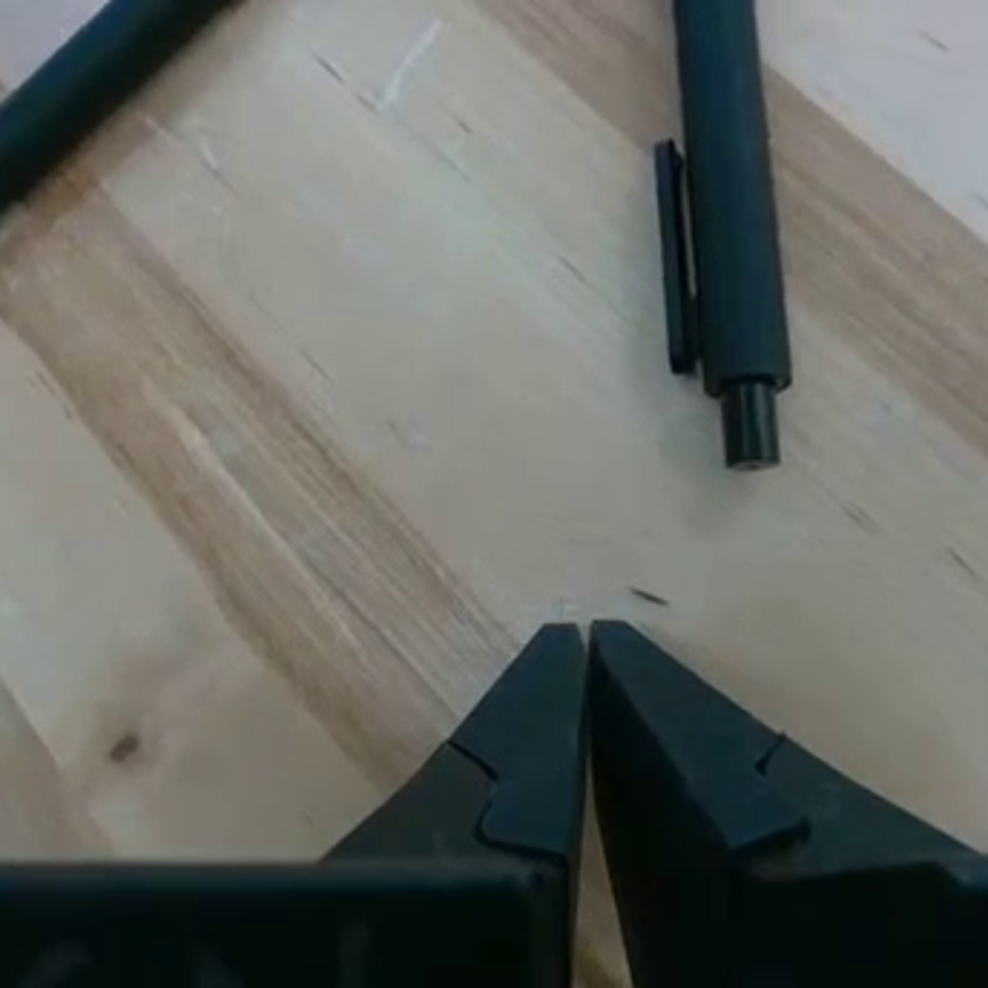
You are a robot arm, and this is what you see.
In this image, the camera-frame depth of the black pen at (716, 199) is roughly eleven centimetres.
